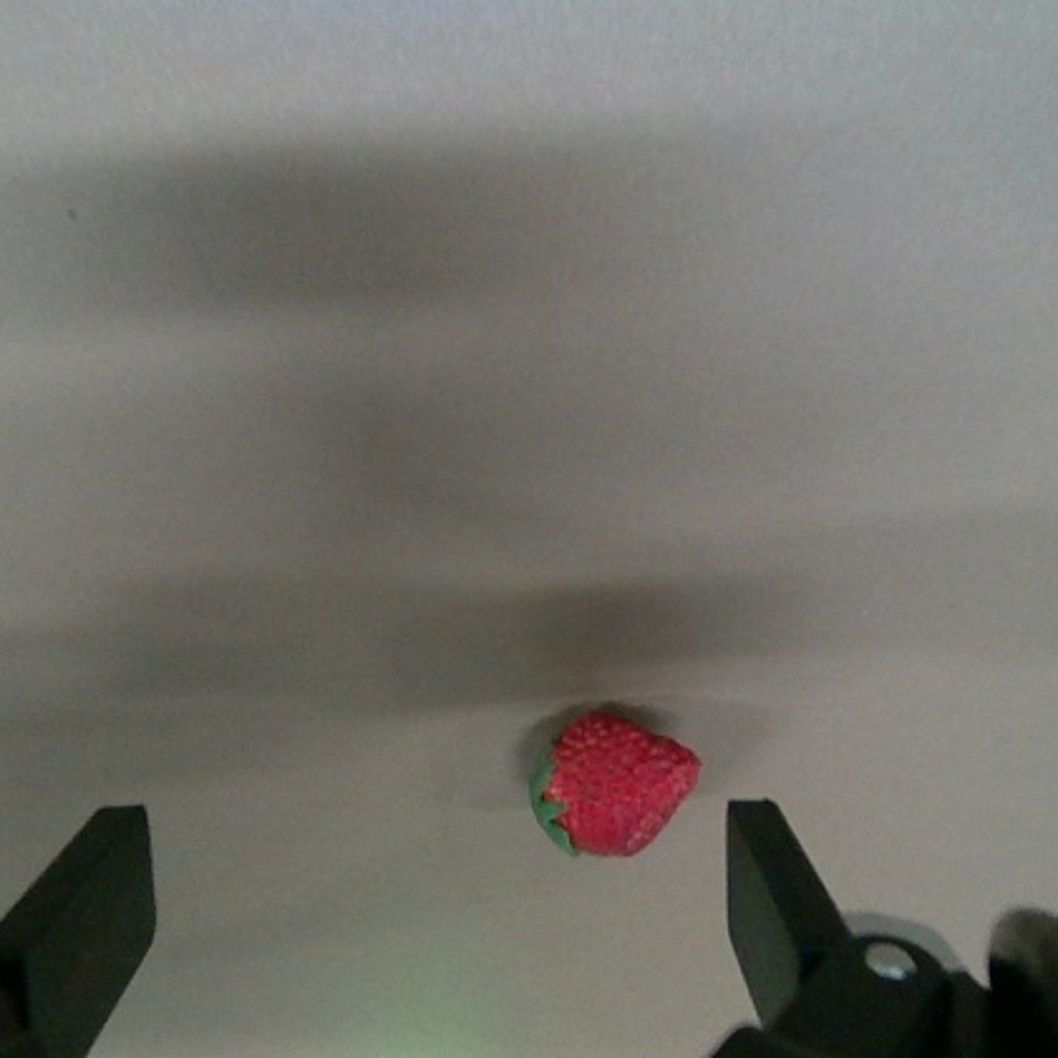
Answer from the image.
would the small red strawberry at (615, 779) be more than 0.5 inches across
yes
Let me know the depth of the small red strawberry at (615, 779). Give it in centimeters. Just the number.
21.4
